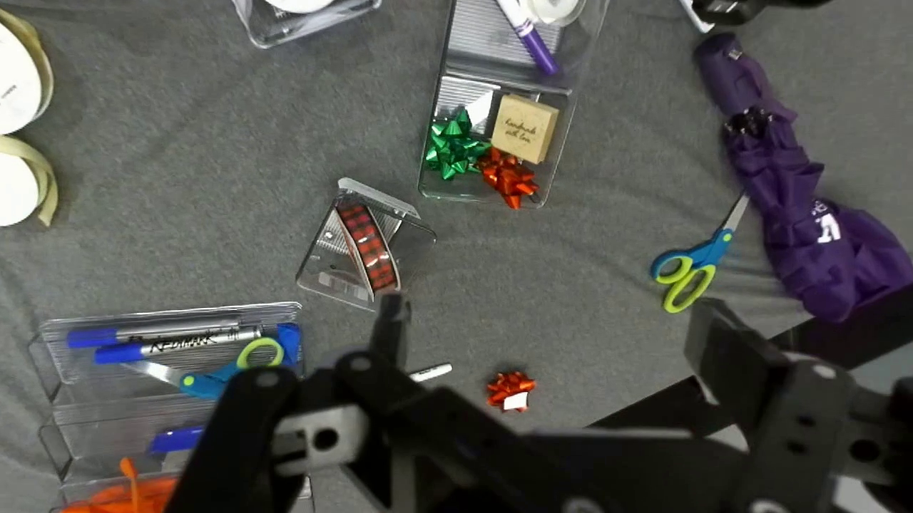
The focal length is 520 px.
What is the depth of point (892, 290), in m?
0.64
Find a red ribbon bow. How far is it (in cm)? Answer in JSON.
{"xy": [508, 175], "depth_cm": 49.4}
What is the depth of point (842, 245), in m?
0.62
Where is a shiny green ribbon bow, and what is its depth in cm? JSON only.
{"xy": [454, 147], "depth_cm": 50.8}
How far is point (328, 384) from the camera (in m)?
0.11
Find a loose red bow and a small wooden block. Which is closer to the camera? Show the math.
Loose red bow: at (511, 390), depth ≈ 66.2 cm
Small wooden block: at (525, 128), depth ≈ 49.2 cm
Comparison: 49.2 < 66.2
Answer: small wooden block
